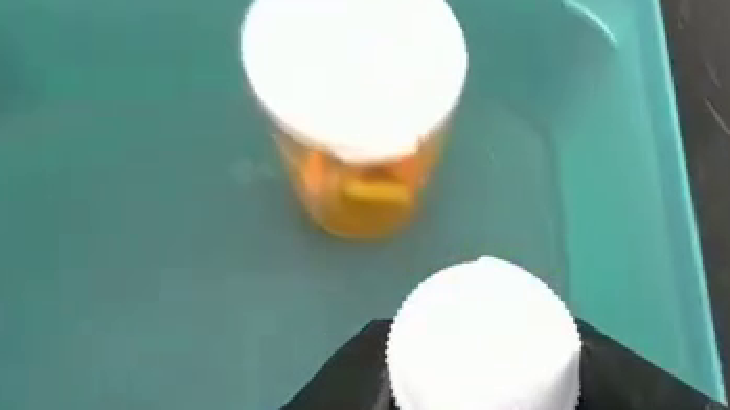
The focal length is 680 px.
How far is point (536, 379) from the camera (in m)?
0.095
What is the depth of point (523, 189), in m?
0.210
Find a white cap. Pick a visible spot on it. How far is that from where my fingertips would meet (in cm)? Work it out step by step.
Where the fingertips would meet: at (489, 351), depth ≈ 10.9 cm
White cap: at (354, 53), depth ≈ 14.6 cm
Ahead = object depth - fingertip depth = 14.6 - 10.9 = 3.7 cm
Right of the fingertips ≈ -2.5 cm
Down from the fingertips ≈ -5.7 cm
Total distance = sqrt(ahead^2 + right^2 + down^2) = sqrt(3.7^2 + (-2.5)^2 + (-5.7)^2) = 7.2 cm
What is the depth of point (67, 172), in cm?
20.4
